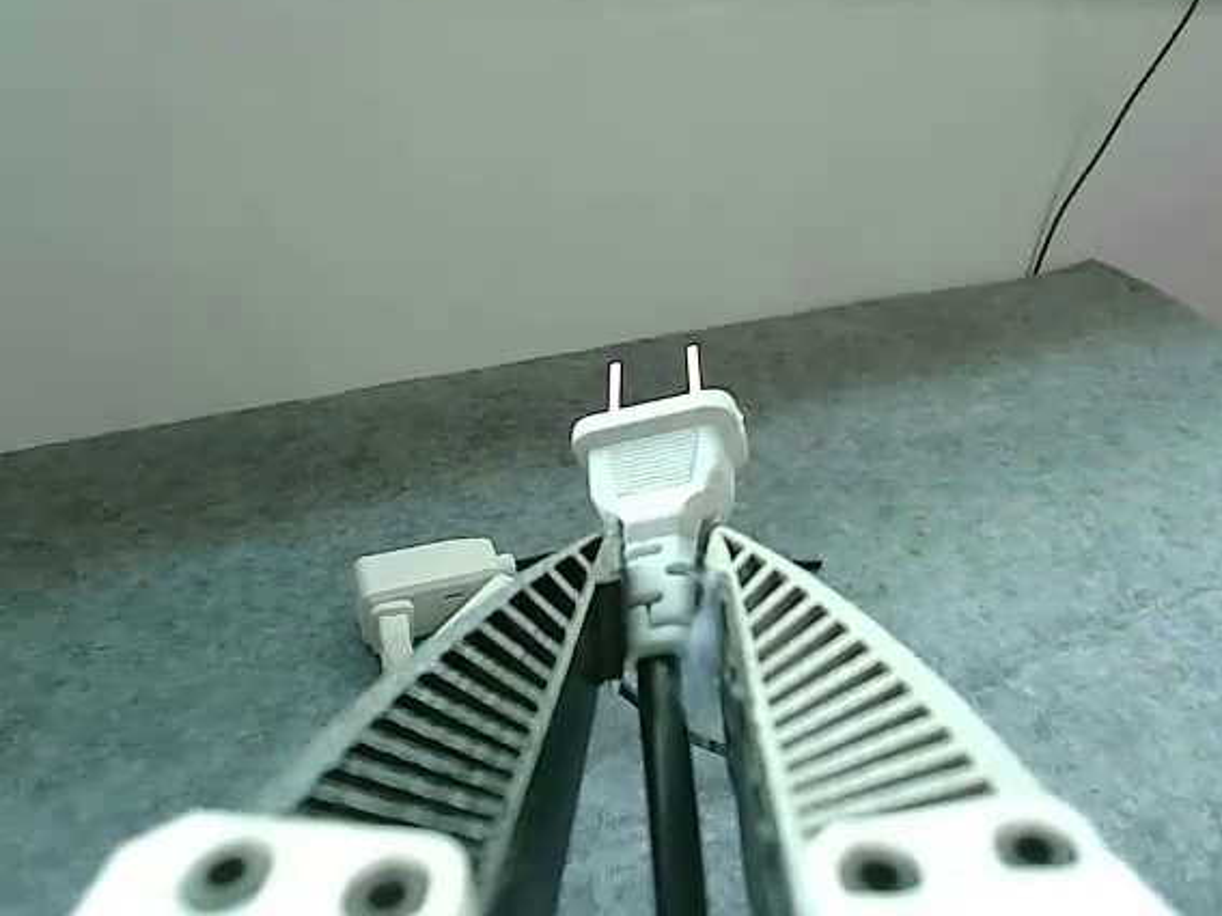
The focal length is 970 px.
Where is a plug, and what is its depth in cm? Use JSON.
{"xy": [414, 587], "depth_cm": 33.4}
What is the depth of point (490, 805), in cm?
8.5
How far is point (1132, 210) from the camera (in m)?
0.790
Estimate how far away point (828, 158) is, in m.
0.605
